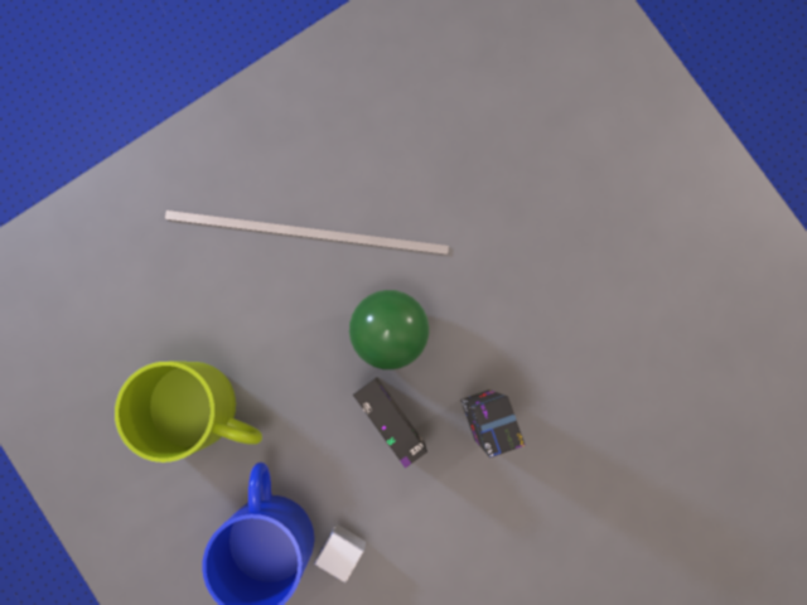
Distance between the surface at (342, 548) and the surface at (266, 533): 8 cm
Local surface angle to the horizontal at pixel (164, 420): 0 deg
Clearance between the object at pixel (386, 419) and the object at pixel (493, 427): 4 cm
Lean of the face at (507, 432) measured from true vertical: 90 deg
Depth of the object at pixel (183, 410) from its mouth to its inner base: 7 cm
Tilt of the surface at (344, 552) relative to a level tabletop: 0 deg
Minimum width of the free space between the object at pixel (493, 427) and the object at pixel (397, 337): 6 cm
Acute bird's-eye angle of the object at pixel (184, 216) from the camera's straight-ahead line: 83 deg
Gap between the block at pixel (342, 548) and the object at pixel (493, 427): 14 cm
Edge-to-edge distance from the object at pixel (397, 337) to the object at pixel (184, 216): 5 cm
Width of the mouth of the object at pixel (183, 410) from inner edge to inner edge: 8 cm
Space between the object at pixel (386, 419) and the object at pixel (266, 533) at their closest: 10 cm
